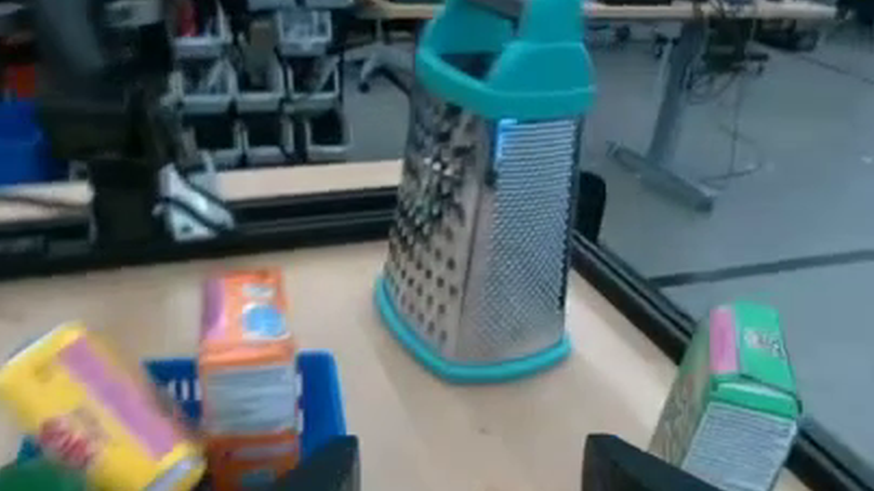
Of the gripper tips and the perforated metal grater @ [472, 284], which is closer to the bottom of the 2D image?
The gripper tips.
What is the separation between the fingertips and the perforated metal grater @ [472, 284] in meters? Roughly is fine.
0.34 m.
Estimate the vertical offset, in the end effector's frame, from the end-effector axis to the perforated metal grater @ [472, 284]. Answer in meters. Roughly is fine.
Down 0.06 m.
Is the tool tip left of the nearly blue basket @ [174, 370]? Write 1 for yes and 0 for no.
0
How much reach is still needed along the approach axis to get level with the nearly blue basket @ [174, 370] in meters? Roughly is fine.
0.26 m.
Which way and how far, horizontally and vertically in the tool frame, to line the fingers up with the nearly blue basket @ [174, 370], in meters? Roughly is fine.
Left 0.14 m and down 0.09 m.
